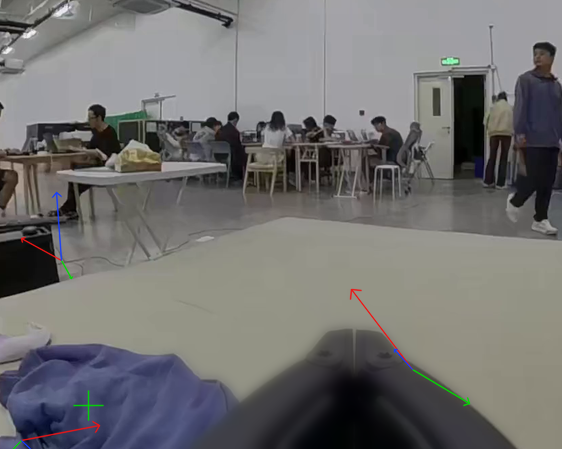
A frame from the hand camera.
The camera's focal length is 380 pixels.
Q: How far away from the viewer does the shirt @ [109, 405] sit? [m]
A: 0.47
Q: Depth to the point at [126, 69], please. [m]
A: 10.58
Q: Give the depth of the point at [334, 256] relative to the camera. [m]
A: 1.18
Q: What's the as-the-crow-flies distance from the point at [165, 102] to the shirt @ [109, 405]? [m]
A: 11.10
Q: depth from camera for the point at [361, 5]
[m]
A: 6.85
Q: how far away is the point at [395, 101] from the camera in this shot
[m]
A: 6.95
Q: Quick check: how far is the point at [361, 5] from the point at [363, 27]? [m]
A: 0.49
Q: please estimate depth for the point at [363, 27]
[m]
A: 6.93
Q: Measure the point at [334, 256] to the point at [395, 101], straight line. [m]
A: 6.60
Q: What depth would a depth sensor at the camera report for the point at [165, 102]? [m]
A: 10.46
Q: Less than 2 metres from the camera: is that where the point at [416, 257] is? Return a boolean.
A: true
